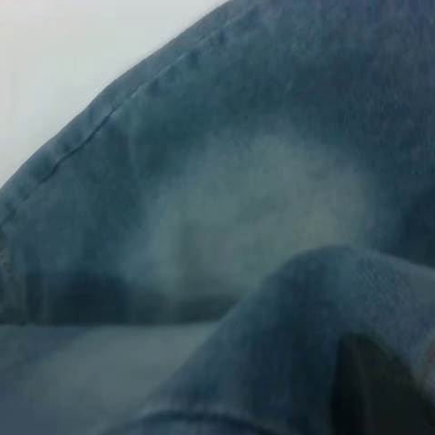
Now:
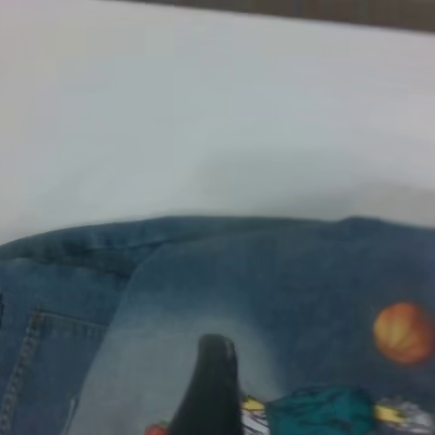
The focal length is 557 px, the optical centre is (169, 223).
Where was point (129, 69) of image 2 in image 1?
out of view
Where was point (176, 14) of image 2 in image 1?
out of view
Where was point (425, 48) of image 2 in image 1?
out of view
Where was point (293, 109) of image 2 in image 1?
out of view
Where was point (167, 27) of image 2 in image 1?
out of view
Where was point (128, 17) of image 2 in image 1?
out of view
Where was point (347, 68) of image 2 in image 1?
out of view
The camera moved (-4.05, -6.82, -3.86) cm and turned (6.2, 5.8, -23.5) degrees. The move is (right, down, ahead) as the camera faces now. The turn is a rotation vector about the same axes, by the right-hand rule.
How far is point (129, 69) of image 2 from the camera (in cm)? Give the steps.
Match in image 1: out of view, so can't triangulate
Estimated depth ≈ 43.4 cm
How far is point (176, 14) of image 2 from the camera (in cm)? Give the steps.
Match in image 1: out of view, so can't triangulate
Estimated depth ≈ 42.6 cm
